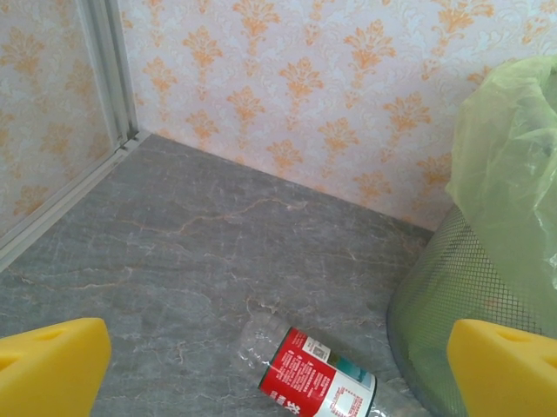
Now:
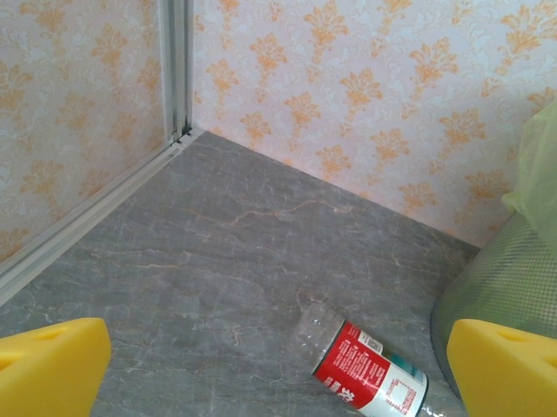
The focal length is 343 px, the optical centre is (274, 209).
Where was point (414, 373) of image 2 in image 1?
[362, 379]
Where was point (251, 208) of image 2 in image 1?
[199, 214]
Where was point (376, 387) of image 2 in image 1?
[321, 398]
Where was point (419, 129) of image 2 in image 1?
[364, 118]
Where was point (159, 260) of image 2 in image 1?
[98, 279]
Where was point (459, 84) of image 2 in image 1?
[399, 68]
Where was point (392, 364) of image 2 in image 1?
[337, 371]
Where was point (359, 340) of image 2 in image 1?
[304, 348]
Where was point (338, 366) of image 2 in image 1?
[282, 379]
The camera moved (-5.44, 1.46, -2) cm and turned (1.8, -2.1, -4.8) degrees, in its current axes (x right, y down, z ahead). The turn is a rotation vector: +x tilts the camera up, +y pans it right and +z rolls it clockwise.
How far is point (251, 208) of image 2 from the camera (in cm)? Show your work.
Match in image 1: (199, 214)
Lens distortion: small
Corrected for the turn = (199, 214) rotated by (-1.8, 2.1, 4.8) degrees = (211, 219)
Disparity in x = 211 − 251 = -40 px
Pixels from centre = 211 − 274 = -63 px
Depth = (focal length × move right − pixels from centre × move ahead) / disparity = (343 × (-5.44) − (-63) × (-2)) / (-40) = (-1865.92 − 126) / (-40) = -1991.92 / (-40) = 49.8 cm
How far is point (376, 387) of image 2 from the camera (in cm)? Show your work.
Match in image 1: (321, 398)
Lens distortion: small
Corrected for the turn = (321, 398) rotated by (-1.8, 2.1, 4.8) degrees = (318, 417)
Disparity in x = 318 − 376 = -58 px
Pixels from centre = 318 − 274 = 44 px
Depth = (focal length × move right − pixels from centre × move ahead) / disparity = (343 × (-5.44) − 44 × (-2)) / (-58) = (-1865.92 − (-88)) / (-58) = -1777.92 / (-58) = 30.7 cm
